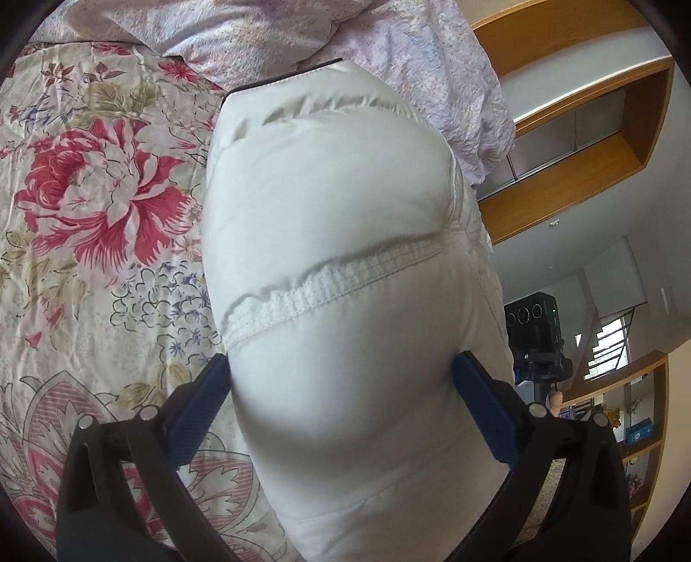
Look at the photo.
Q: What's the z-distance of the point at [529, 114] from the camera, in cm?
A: 51.4 centimeters from the camera.
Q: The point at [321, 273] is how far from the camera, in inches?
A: Close to 4.0 inches.
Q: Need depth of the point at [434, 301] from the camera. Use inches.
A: It's about 4.3 inches away.
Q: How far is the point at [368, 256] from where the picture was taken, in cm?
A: About 10.7 centimeters from the camera.
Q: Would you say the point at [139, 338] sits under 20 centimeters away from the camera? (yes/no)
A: Yes
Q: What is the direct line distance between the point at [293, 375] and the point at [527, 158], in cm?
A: About 168.6 centimeters.
